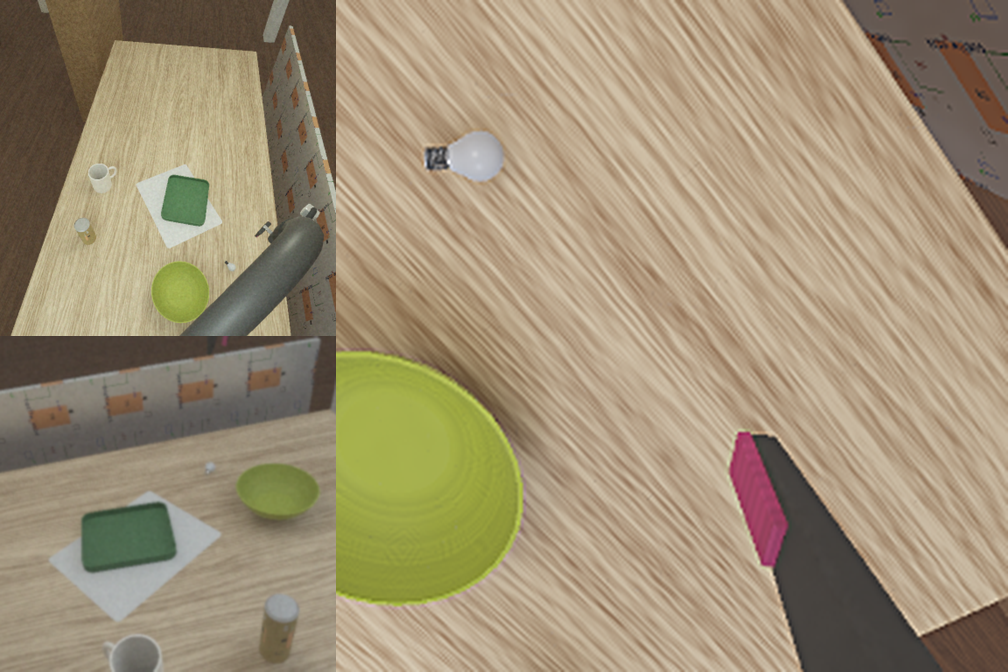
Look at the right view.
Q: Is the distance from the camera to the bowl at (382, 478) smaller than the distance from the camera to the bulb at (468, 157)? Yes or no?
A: no
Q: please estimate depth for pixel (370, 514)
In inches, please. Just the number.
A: 19.3
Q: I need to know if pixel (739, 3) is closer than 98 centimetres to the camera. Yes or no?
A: yes
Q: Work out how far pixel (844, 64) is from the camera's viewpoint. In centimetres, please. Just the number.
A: 41.7
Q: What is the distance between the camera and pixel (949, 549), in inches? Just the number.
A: 21.8
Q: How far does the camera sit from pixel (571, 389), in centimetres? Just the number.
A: 47.8
